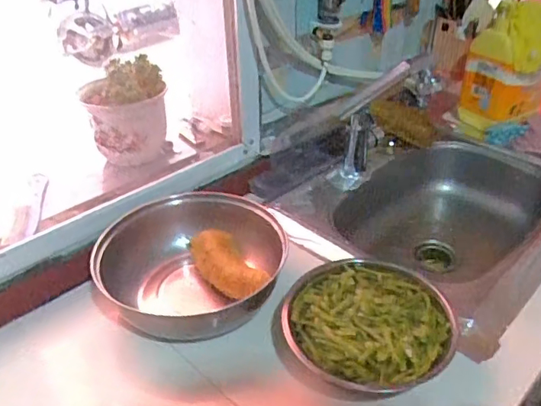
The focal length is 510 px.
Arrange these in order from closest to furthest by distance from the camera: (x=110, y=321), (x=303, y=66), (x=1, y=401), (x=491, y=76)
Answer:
(x=1, y=401) < (x=110, y=321) < (x=303, y=66) < (x=491, y=76)

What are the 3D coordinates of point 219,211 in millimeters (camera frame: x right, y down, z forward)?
(-84, 13, 855)

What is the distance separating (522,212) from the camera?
1141mm

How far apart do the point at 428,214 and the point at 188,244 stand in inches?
22.27

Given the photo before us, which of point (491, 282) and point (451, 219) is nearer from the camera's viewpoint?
point (491, 282)

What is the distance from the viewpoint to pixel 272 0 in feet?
3.010

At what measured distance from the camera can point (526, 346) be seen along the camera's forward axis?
688 millimetres

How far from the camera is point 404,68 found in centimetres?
81.2

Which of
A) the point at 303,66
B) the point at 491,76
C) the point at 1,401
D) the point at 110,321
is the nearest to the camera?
the point at 1,401

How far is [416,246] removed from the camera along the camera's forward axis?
1.112 meters

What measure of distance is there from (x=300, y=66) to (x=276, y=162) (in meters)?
0.198

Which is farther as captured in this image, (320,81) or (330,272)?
(320,81)

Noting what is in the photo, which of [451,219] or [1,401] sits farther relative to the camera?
[451,219]

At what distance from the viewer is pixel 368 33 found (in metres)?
1.222

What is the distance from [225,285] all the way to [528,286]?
46.6 cm

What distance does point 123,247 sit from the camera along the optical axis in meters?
0.787

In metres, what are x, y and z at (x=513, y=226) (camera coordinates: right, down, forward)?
(0.553, 0.053, 1.140)

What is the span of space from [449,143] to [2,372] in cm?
98.5

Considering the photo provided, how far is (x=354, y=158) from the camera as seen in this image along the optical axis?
1.113 metres

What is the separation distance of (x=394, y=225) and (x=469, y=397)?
19.99 inches

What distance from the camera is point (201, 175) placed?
935 mm

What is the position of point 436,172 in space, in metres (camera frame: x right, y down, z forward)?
(0.385, -0.072, 1.175)

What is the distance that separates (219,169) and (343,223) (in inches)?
11.27
